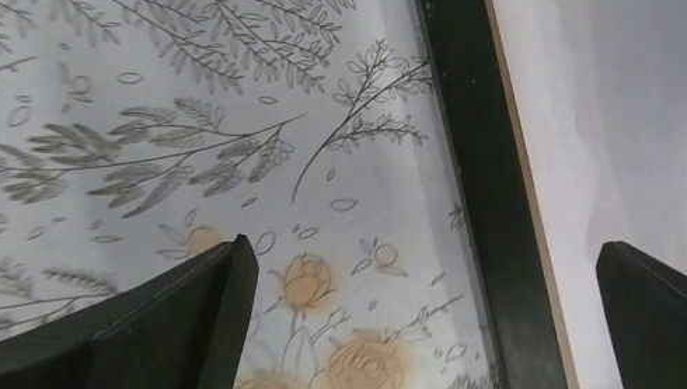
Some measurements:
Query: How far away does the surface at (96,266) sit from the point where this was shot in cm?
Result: roughly 22.5 cm
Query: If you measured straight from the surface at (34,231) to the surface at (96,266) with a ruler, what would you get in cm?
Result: roughly 2.4 cm
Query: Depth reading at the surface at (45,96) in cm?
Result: roughly 22.1 cm
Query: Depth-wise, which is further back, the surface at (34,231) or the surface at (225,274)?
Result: the surface at (34,231)
